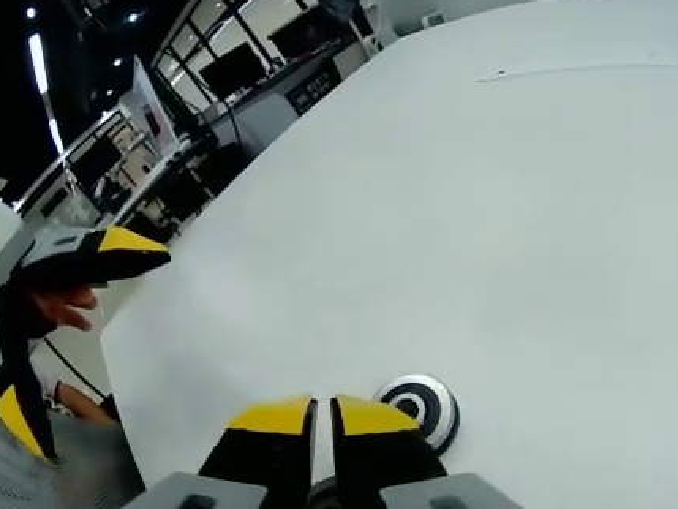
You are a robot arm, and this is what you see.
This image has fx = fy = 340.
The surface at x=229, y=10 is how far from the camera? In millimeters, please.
Looks like 3152 mm.
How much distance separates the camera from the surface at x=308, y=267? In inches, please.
11.3 in or so.
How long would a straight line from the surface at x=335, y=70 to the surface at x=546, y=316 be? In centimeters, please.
It comes to 232.0 cm.
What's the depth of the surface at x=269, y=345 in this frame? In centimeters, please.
That's 24.2 cm.
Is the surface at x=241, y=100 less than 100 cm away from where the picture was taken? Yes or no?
No.
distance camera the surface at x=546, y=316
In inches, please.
Around 5.7 in.
